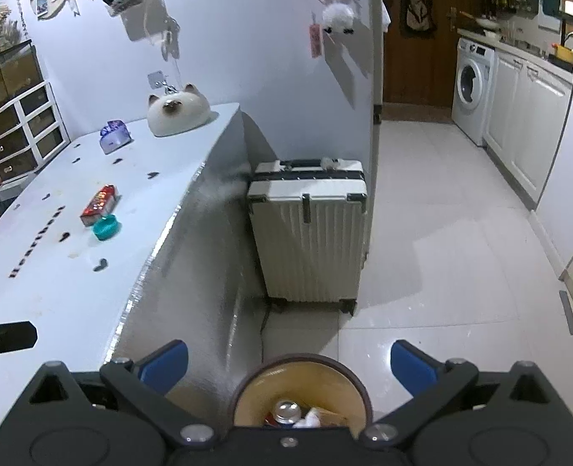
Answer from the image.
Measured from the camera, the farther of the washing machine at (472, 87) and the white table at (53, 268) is the washing machine.
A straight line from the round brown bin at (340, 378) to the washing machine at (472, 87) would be 246.8 cm long.
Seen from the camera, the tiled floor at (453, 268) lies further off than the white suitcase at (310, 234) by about 33.3 cm.
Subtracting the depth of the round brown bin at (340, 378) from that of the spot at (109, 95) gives 38.9 cm.
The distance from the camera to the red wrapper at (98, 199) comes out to 53.2 cm.
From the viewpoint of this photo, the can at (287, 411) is 56.5 cm away.
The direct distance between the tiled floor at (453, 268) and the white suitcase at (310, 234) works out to 77.6 cm.
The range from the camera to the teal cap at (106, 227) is 48.4 cm.
